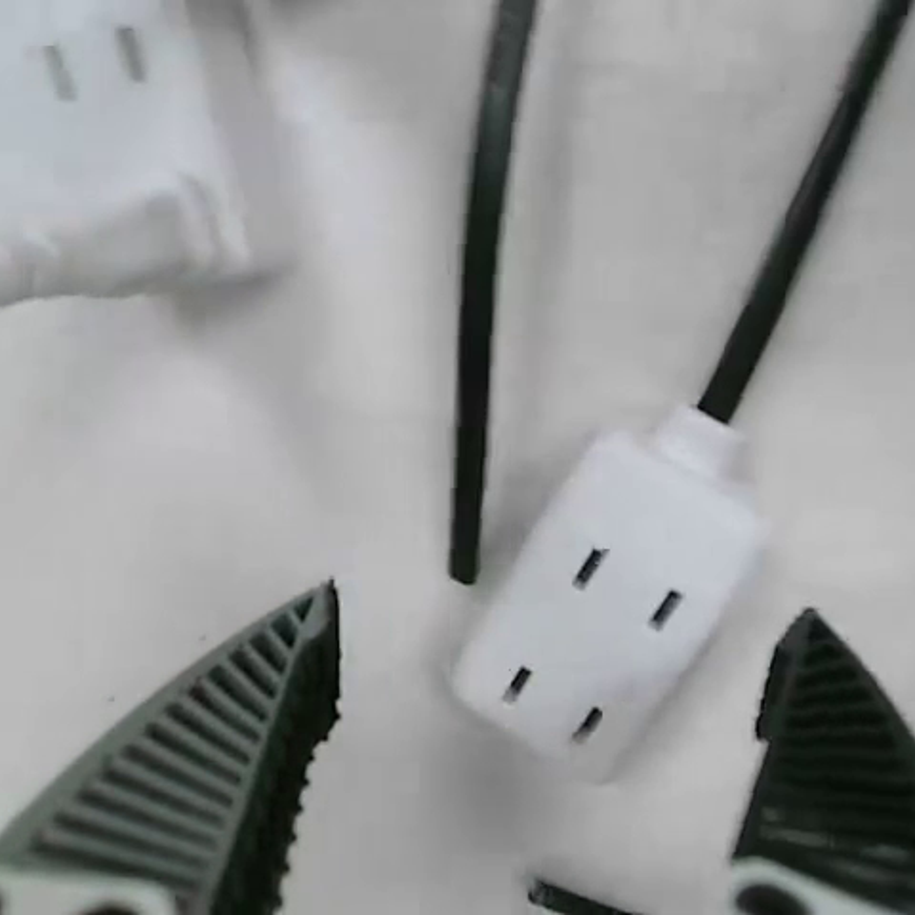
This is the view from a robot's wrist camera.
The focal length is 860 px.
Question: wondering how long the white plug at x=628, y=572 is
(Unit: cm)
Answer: 5.8cm

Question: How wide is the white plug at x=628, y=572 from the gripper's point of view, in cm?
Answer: 2.9cm

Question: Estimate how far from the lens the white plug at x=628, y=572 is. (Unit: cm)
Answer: 12.7cm

